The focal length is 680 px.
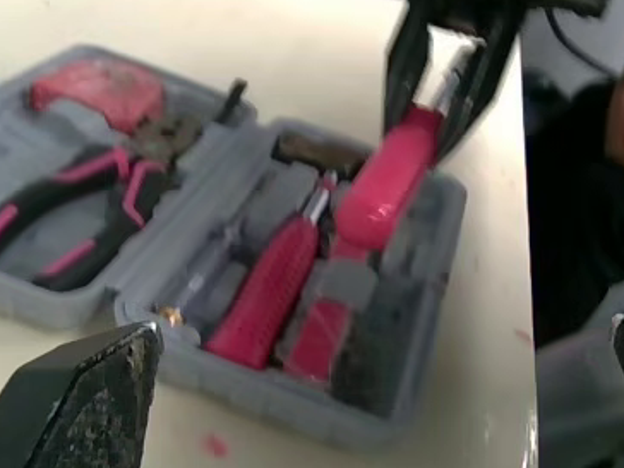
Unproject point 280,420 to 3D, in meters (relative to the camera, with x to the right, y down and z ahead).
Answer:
(-0.011, 0.069, 0.247)

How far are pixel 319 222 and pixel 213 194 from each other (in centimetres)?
5.2

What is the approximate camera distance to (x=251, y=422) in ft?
0.801

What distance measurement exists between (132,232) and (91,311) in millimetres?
44

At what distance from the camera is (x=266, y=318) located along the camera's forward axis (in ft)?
0.864

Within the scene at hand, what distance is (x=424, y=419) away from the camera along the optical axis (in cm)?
26.7

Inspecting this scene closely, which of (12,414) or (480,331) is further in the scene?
(480,331)

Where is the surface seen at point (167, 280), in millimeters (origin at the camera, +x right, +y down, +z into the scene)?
(-57, 19, 270)

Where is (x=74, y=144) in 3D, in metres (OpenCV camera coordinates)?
(-0.115, -0.043, 0.335)

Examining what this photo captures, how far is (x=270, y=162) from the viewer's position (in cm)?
36.3

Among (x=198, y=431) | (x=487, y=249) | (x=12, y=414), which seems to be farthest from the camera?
(x=487, y=249)

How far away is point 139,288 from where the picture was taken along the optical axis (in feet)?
0.851

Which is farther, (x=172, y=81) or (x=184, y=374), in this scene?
(x=172, y=81)

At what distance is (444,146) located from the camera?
0.291 m

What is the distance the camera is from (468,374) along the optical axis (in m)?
0.294

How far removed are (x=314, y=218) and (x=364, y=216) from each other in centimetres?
8.4

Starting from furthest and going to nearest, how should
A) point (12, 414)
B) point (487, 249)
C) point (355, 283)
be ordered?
point (487, 249) > point (355, 283) > point (12, 414)

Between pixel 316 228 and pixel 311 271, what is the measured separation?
0.028 m

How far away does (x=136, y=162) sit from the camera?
1.078 feet

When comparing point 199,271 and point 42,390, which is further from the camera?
point 199,271

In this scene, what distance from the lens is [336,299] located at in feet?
0.922

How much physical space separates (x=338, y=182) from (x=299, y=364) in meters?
0.136

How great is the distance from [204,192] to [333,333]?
100 millimetres
